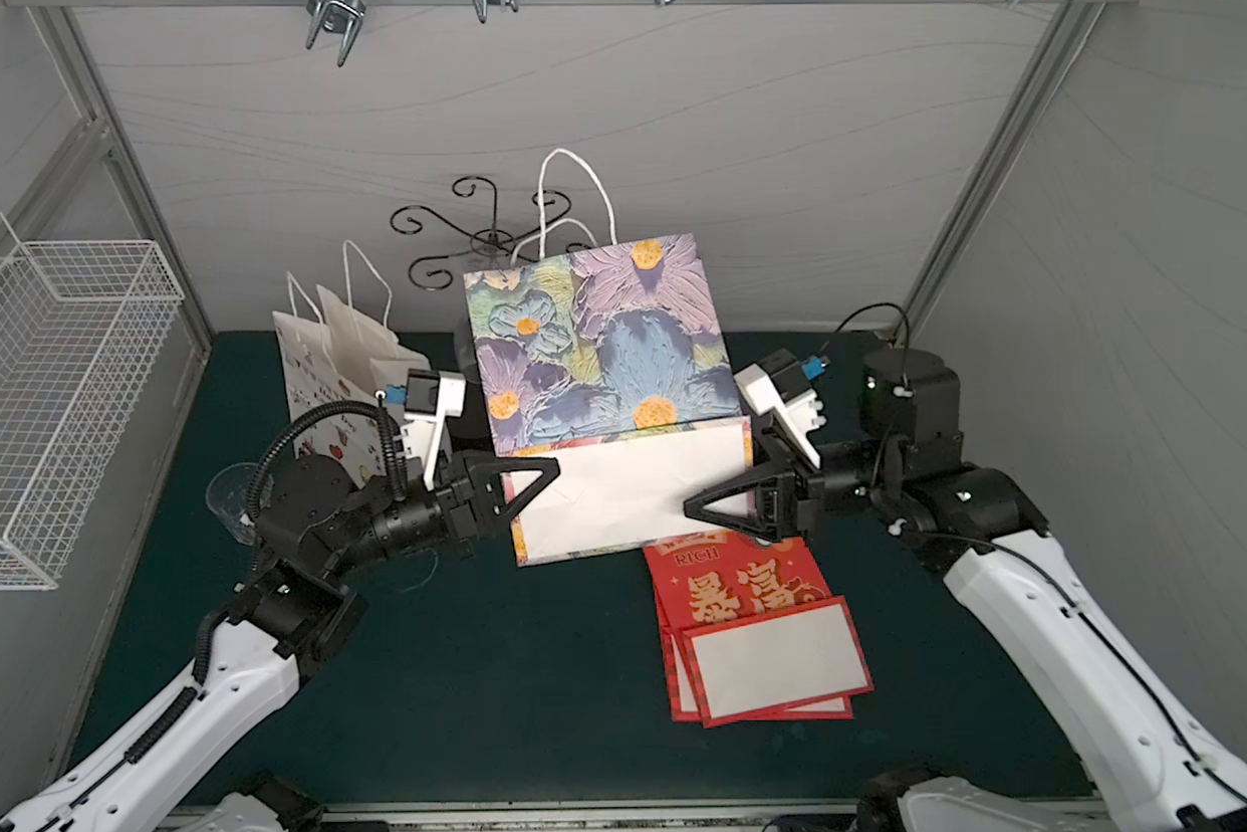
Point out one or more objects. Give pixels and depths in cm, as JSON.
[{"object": "red RICH paper bag", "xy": [679, 657], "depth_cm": 87.4}]
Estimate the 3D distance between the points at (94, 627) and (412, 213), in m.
0.679
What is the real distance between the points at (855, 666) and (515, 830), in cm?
43.1
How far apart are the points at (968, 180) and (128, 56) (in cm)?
113.7
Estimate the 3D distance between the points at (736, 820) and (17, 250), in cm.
96.9
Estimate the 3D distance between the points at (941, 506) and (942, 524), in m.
0.013
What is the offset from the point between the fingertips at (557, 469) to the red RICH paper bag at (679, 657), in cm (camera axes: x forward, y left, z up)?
25.5, -15.5, -24.6
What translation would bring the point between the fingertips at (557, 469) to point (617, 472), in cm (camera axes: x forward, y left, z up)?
-0.3, -5.0, -0.2
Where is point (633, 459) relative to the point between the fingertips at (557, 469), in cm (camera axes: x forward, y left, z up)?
-0.7, -6.2, 0.9
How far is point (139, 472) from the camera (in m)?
1.051
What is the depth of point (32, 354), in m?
0.775
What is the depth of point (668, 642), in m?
0.888
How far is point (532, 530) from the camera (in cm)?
62.3
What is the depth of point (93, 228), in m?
0.974
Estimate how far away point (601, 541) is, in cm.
63.2
